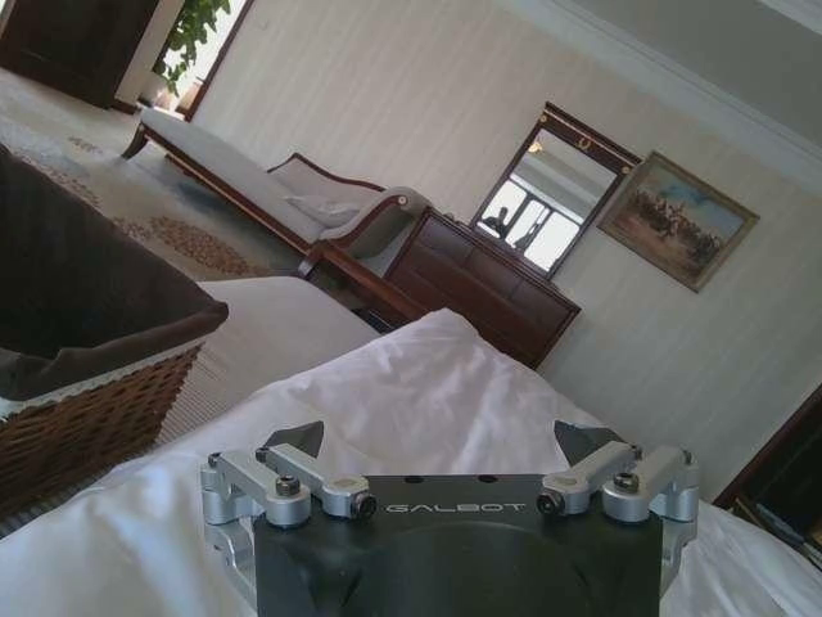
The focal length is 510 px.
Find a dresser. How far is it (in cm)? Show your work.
Location: (446, 266)
Endpoints: (406, 242), (558, 337)
Size in the image = √((558 − 406)² + (337 − 242)²) = 179 px
Real size ≈ 111.4 cm
Depth = focal length × real size ÷ size in the image = 510 × 111.4 ÷ 179 = 317.4 cm
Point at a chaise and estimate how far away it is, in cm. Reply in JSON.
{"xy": [301, 202], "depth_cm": 313.4}
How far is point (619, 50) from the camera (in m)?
3.280
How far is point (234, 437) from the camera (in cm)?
44.9
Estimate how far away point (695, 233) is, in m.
3.290
